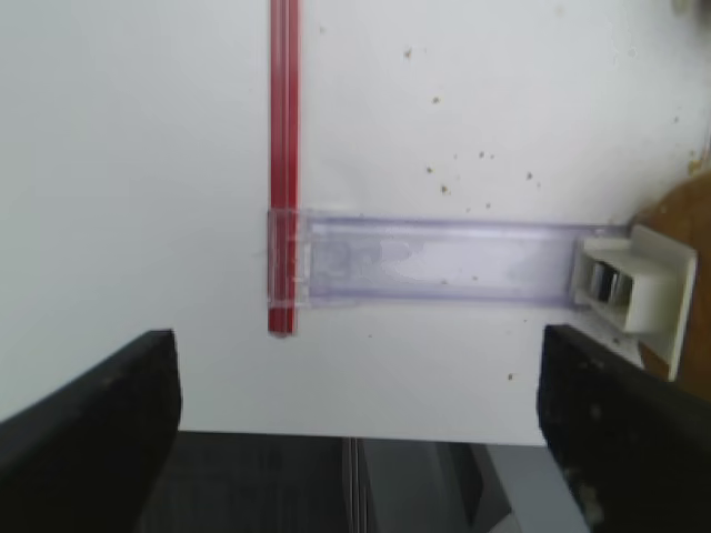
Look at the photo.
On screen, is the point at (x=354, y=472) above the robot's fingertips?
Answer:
no
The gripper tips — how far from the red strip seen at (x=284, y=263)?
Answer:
about 10 centimeters
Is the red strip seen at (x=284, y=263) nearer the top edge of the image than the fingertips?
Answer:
yes
